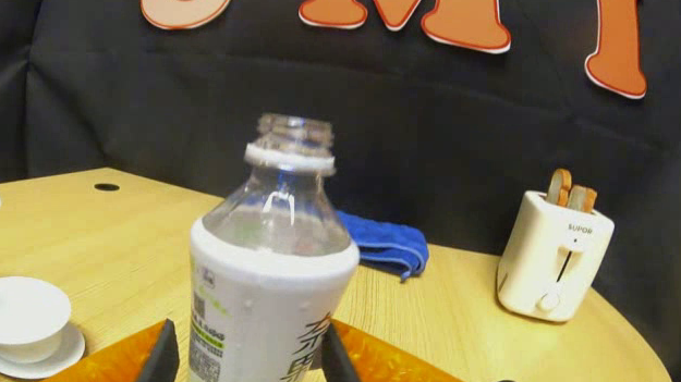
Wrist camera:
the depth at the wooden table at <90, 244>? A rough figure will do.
13in
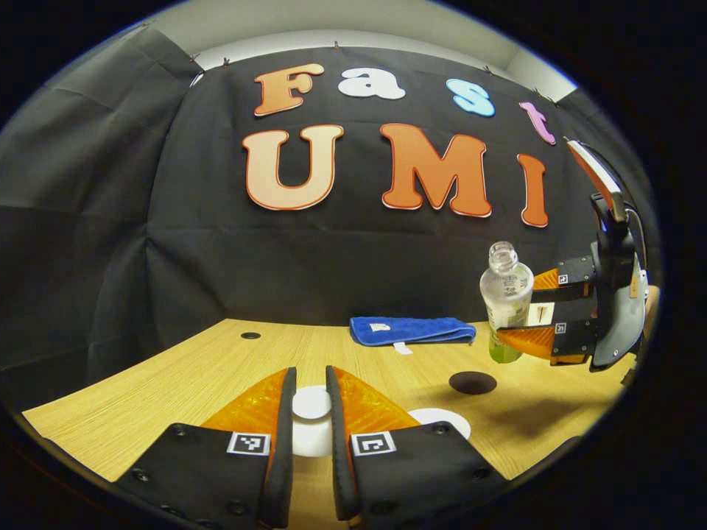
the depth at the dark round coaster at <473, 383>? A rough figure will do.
14in
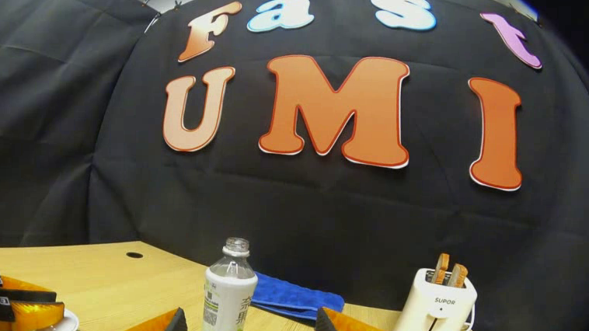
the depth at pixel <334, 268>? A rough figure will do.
21in
